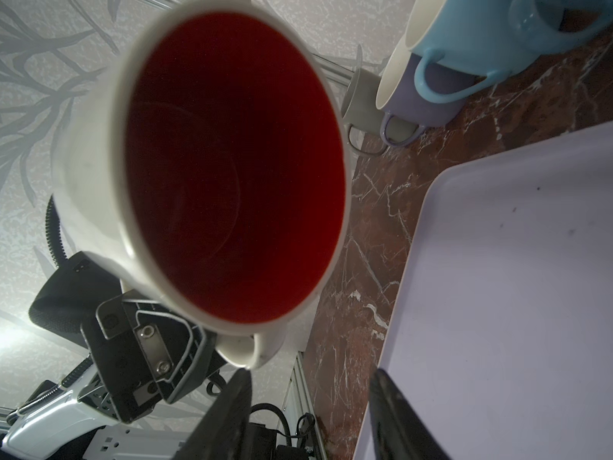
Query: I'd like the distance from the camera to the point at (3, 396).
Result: 62.6 cm
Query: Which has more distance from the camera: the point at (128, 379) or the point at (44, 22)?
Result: The point at (44, 22)
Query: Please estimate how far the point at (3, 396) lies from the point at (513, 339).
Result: 104.2 cm
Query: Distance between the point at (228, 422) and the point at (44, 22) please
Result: 96.1 cm
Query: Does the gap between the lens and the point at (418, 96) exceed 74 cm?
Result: No
